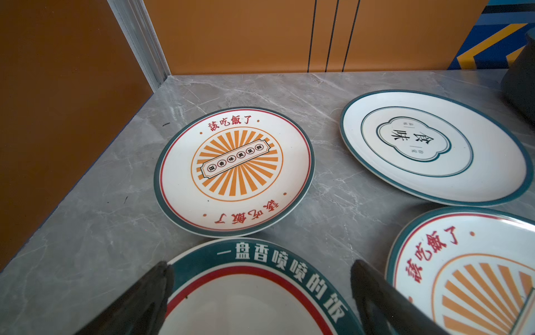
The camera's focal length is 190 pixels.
Operator: To group a napkin with the cream plate located at (432, 145), which side of the photo, right or left, should it be placed on?
Robot: right
Operator: Which image direction, left or right, takes a centred tool toward the cream plate located at (432, 145)?
Robot: right
